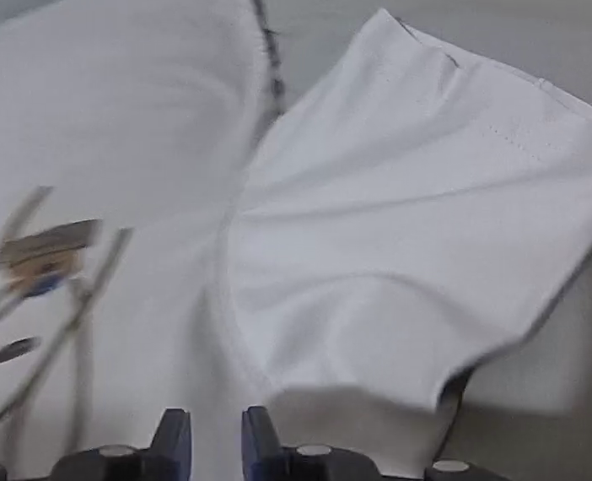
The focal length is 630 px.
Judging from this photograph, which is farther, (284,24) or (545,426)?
(284,24)

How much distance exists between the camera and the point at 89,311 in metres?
0.245

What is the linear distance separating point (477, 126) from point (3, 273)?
0.221m

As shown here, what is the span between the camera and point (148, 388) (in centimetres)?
21.1

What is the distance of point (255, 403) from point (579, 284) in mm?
110

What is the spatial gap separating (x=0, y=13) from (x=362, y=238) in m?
0.495

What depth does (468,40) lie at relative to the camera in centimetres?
24.7

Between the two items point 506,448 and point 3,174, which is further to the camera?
point 3,174

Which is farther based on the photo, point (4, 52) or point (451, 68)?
point (4, 52)

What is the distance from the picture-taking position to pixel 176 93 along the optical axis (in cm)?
36.8

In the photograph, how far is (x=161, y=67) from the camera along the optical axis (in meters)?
0.394

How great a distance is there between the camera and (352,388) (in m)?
0.197

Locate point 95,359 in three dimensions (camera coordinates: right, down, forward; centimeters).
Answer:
(-7.5, 4.4, 22.5)

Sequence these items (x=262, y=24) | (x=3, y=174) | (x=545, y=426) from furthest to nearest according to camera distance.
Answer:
1. (x=262, y=24)
2. (x=3, y=174)
3. (x=545, y=426)

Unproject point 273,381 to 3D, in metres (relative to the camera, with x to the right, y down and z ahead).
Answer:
(-0.007, 0.047, 0.208)

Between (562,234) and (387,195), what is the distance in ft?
0.231

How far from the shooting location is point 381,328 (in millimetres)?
203

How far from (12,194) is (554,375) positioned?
0.293 metres

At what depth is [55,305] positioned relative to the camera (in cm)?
25.3

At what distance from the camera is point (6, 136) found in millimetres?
378

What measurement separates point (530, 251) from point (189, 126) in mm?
215

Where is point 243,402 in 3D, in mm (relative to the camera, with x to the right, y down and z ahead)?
(-17, 54, 203)

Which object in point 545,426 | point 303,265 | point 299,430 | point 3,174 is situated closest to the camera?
point 545,426
